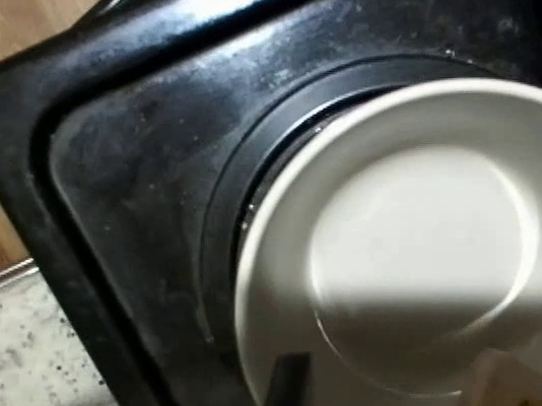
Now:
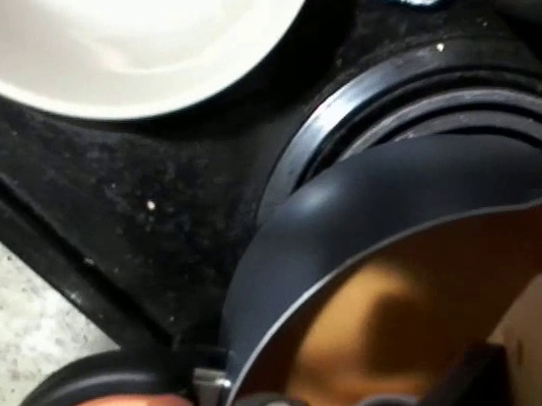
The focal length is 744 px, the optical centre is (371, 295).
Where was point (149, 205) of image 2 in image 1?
out of view
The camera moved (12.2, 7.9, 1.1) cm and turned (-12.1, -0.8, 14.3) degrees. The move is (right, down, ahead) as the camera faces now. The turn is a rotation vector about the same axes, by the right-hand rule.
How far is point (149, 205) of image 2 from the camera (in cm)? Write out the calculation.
Match in image 1: out of view, so can't triangulate
Estimated depth ≈ 37.4 cm
